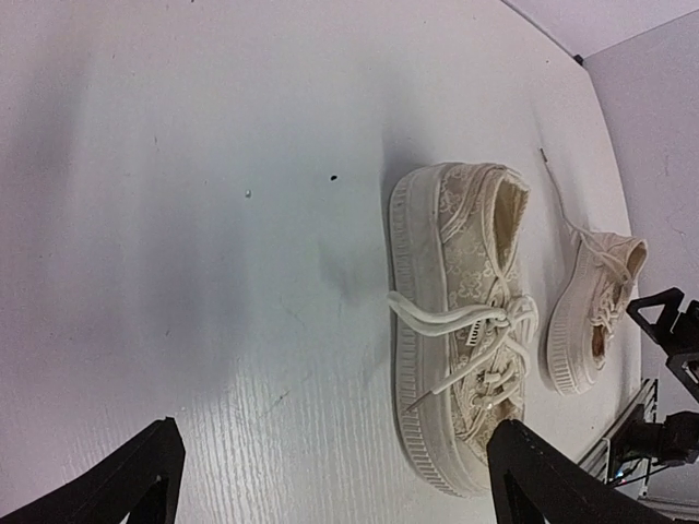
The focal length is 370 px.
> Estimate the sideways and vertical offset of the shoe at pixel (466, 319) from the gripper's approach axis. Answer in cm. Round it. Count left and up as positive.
-7, -3
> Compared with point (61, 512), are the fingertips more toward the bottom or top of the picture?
top
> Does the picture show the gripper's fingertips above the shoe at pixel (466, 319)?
no
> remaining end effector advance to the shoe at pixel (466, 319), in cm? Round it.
11
